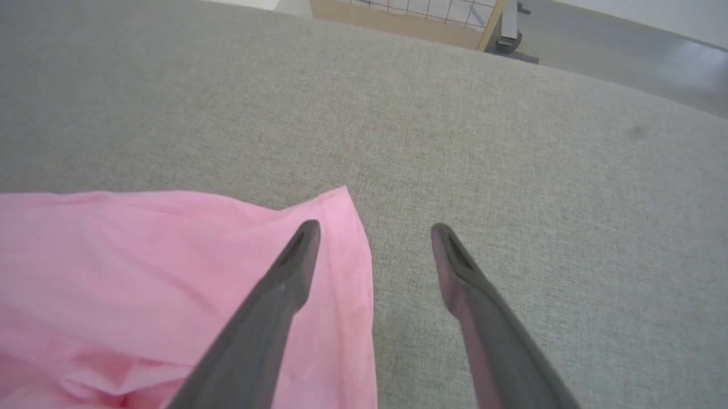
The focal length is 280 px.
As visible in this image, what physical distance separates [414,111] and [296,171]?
0.10m

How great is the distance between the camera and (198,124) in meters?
0.20

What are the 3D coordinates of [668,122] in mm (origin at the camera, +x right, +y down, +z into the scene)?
(257, -68, 227)

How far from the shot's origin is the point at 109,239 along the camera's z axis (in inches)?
6.15

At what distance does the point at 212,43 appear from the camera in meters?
0.24

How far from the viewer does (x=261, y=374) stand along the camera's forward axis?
0.06 metres

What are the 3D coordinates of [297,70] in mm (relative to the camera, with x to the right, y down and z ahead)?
(-55, -107, 227)

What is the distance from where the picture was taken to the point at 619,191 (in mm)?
194

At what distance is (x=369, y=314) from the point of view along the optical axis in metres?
0.15

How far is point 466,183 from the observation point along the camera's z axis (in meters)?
0.19

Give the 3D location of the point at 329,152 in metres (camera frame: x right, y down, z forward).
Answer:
(-0.025, -0.034, 0.194)

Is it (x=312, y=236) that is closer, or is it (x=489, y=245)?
(x=312, y=236)

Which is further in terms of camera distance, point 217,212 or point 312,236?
point 217,212

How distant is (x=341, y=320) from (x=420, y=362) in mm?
47

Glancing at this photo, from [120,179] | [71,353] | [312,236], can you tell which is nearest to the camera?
[312,236]

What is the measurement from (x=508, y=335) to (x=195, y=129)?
22.0 cm

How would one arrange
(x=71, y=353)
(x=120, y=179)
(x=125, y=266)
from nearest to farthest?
1. (x=71, y=353)
2. (x=125, y=266)
3. (x=120, y=179)

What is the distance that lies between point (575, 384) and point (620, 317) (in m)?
0.05

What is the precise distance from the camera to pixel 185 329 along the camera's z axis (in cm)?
14.0

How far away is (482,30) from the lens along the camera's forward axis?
0.66m

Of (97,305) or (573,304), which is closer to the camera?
(97,305)

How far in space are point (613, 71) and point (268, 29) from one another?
911mm

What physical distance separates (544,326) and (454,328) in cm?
5.2
